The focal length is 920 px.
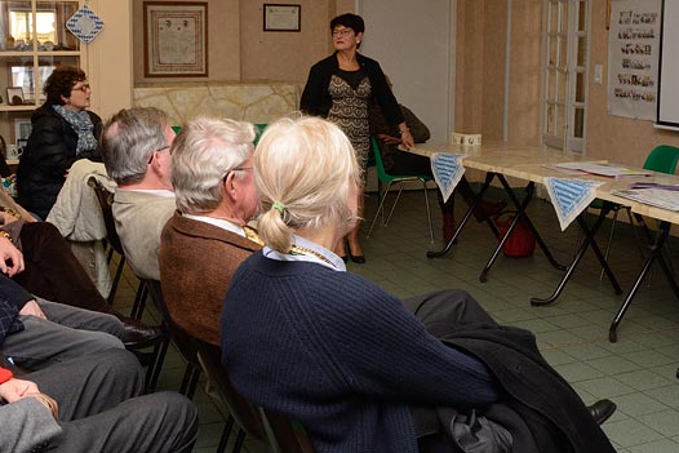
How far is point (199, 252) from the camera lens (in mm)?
2458

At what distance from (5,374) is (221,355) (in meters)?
0.58

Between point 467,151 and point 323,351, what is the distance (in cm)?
455

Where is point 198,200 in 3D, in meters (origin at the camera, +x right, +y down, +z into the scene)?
(-0.40, -0.08, 2.68)

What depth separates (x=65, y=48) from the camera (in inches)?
268

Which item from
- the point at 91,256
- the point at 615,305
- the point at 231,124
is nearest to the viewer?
the point at 231,124

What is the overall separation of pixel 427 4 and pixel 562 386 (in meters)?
7.58

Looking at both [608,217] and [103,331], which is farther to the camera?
[608,217]

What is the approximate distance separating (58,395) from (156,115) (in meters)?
1.25

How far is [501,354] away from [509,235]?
4.18m

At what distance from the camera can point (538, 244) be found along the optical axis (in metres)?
6.50

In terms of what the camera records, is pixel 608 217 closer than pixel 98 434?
No

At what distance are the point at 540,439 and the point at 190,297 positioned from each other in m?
1.00

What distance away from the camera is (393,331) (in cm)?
180

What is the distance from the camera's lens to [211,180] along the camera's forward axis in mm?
2648

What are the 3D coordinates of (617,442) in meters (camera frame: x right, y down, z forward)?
(1.05, 0.81, 3.45)

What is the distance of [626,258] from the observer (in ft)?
20.9

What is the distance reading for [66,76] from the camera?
17.4ft

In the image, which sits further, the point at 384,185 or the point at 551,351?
the point at 384,185

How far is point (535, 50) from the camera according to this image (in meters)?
8.71

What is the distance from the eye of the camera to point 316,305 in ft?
5.92

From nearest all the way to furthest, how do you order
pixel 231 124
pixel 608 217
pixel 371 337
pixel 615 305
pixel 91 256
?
pixel 371 337 < pixel 231 124 < pixel 91 256 < pixel 615 305 < pixel 608 217

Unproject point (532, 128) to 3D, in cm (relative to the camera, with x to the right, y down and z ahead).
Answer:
(189, -96, 883)
